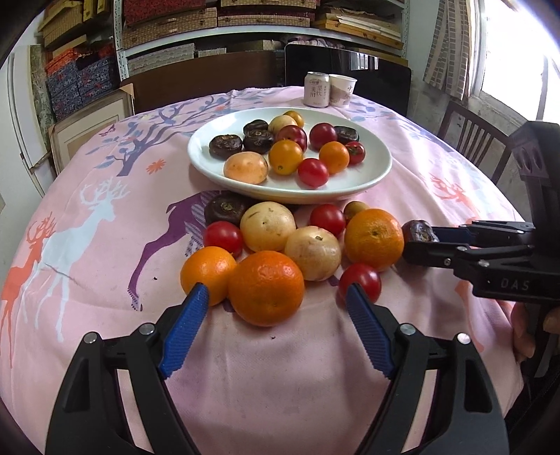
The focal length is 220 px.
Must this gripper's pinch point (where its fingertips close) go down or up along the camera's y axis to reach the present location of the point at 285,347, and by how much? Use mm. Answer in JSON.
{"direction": "down", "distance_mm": 37}

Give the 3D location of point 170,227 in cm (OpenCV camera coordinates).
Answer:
(-10.1, -0.3, 18.7)

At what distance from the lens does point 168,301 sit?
0.137 metres

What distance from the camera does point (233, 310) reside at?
13.5 centimetres

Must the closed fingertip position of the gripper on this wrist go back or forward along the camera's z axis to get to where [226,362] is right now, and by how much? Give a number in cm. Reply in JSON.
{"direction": "back", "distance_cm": 2.0}

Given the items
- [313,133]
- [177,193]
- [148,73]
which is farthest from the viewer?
[148,73]

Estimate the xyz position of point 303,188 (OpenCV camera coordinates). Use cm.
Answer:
(2.7, -4.2, 21.3)

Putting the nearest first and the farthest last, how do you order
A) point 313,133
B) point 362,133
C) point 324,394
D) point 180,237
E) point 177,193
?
1. point 324,394
2. point 180,237
3. point 177,193
4. point 313,133
5. point 362,133

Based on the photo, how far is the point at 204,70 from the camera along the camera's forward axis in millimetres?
875

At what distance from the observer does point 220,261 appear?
0.128 meters

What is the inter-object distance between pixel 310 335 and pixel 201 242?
11.5cm

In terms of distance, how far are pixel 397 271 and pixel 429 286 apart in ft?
0.108

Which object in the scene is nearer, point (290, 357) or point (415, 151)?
point (290, 357)

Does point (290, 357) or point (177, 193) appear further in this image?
point (177, 193)

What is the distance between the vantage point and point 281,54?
908 millimetres

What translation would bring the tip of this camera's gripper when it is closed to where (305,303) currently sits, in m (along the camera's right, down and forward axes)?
(0.019, 0.014, 0.010)

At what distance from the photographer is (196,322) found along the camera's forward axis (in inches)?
3.88

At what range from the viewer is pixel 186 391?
0.094m

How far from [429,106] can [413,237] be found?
1.653m

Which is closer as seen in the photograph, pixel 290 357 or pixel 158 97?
pixel 290 357

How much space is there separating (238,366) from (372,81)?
5.072 feet

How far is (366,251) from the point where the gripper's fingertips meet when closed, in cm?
6.3

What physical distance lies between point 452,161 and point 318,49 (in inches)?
106.71

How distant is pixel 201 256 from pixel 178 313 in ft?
0.156

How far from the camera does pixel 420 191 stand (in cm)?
22.1

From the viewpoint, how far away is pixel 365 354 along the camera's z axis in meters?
0.113

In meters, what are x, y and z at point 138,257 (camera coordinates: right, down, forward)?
(-0.123, 0.023, 0.162)
